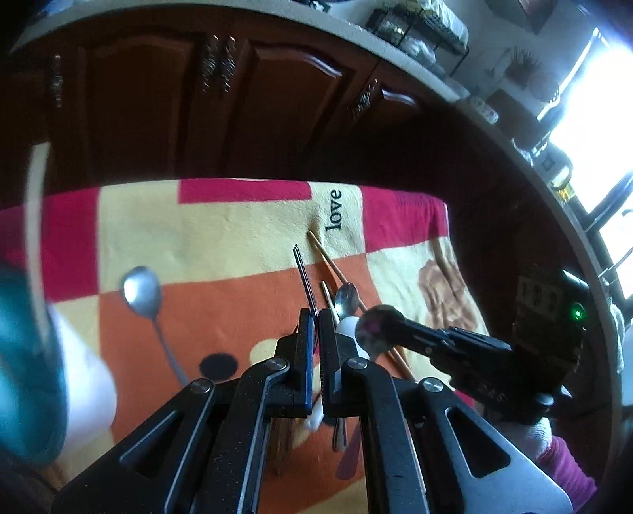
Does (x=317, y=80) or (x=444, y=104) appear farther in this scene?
(x=444, y=104)

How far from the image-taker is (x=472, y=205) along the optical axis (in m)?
0.691

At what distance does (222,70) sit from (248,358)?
57.4 cm

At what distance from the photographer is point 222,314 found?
227mm

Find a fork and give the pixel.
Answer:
(304, 272)

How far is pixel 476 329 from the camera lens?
0.357 metres

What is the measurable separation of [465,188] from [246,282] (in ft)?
2.625

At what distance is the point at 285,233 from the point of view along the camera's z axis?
0.289m

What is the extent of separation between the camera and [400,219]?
1.273 ft

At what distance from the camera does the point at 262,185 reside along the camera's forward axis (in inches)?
10.61

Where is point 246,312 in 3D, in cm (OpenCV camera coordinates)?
(-6.8, 5.5, 23.9)

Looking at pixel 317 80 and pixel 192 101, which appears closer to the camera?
pixel 192 101

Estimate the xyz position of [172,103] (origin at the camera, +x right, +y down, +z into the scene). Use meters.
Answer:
(-0.334, -0.369, 0.420)

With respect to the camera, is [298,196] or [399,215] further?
[399,215]

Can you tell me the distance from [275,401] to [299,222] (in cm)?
24.6

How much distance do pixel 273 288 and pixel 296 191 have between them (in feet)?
0.396

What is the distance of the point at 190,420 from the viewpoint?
0.171 feet

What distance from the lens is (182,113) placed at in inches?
17.97
